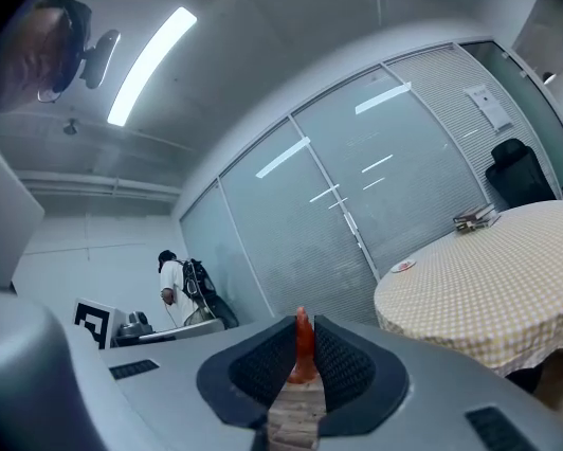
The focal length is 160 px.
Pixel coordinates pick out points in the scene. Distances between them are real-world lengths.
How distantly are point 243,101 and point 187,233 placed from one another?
1.97m

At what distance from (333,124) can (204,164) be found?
1730 millimetres

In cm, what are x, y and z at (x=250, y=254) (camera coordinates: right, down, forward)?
(-33.2, 30.3, 166.8)

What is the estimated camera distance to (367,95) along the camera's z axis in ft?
3.64

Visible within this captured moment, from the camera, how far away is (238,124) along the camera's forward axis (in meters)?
1.82

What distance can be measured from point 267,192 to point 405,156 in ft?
4.13

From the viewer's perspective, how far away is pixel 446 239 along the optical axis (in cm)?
67.6

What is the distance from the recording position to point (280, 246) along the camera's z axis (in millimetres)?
1489

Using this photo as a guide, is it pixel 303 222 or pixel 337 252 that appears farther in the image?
pixel 303 222

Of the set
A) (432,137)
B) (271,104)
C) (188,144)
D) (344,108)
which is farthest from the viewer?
(188,144)

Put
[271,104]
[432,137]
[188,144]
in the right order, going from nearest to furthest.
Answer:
1. [432,137]
2. [271,104]
3. [188,144]

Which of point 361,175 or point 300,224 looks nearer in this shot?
point 361,175

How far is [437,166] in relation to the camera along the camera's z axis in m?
0.85

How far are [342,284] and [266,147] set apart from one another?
1.51 meters

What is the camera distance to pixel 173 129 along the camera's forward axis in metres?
2.03

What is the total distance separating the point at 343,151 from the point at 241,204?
1.14 m

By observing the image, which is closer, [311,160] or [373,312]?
[373,312]

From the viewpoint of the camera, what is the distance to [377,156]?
1089mm

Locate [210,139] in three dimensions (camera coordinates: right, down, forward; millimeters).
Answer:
(-1015, -1203, 2067)

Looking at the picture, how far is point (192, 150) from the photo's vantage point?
226.8 centimetres

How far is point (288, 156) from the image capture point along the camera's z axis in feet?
4.84

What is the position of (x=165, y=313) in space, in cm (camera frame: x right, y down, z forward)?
(-153.6, 109.5, 170.1)

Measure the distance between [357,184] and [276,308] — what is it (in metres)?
1.39
